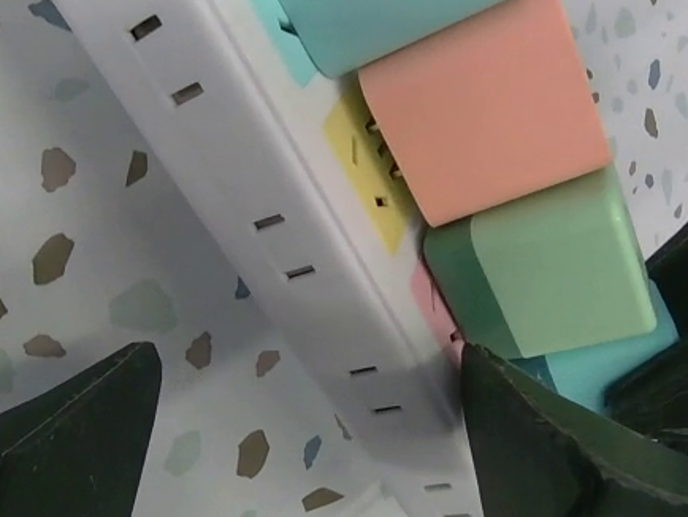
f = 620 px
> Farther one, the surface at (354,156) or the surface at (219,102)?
surface at (354,156)
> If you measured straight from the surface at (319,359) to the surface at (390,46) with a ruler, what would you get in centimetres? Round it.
7
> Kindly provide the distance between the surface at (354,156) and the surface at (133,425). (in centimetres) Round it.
7
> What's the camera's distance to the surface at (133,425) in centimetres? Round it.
13
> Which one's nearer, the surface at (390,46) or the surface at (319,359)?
surface at (390,46)
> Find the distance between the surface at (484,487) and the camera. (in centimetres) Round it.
13
